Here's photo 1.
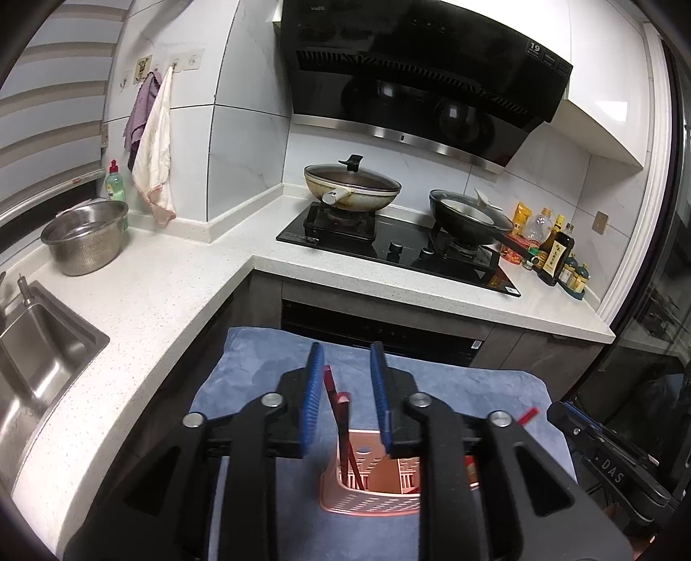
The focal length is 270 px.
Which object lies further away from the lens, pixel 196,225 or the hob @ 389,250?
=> The hob @ 389,250
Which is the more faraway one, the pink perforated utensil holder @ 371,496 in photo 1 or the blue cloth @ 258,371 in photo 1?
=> The blue cloth
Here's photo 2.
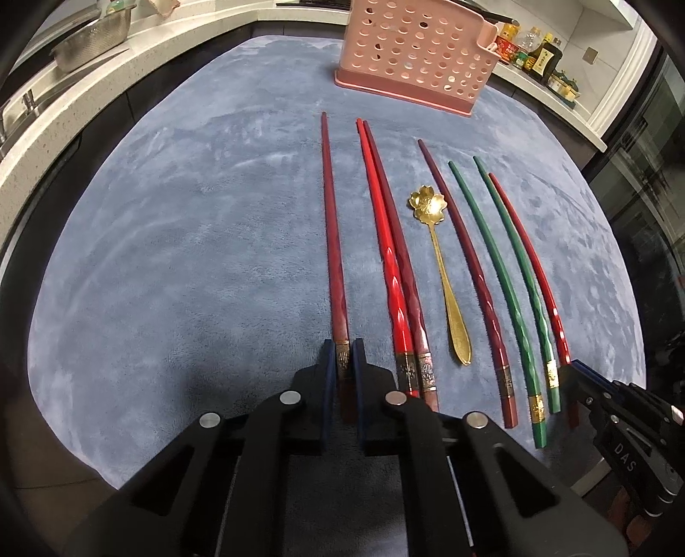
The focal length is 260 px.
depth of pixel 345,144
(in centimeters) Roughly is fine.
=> 20 cm
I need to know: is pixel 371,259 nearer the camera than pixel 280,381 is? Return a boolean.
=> False
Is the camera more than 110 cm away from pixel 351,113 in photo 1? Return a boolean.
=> False
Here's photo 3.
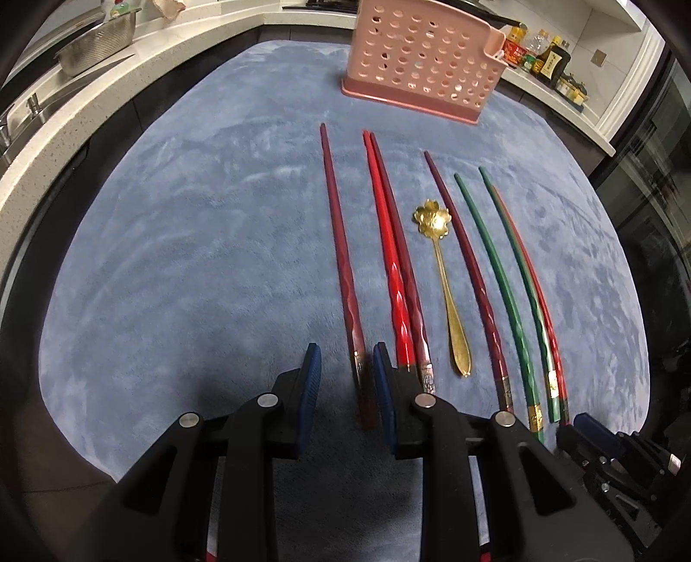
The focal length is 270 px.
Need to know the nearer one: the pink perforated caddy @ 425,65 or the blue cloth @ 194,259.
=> The blue cloth
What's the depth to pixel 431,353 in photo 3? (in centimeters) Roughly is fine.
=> 14 cm
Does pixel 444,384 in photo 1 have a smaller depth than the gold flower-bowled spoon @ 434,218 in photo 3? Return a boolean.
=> False
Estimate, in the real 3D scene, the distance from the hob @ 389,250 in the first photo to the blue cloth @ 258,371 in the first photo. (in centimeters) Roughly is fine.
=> 53 cm
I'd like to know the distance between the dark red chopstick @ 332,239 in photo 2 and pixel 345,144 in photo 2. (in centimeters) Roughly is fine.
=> 10 cm
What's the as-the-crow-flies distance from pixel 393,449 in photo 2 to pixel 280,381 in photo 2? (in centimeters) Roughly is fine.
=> 7 cm
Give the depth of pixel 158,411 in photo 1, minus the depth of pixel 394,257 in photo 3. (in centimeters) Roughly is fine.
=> 15 cm
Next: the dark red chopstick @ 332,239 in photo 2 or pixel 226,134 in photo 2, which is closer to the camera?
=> The dark red chopstick @ 332,239 in photo 2
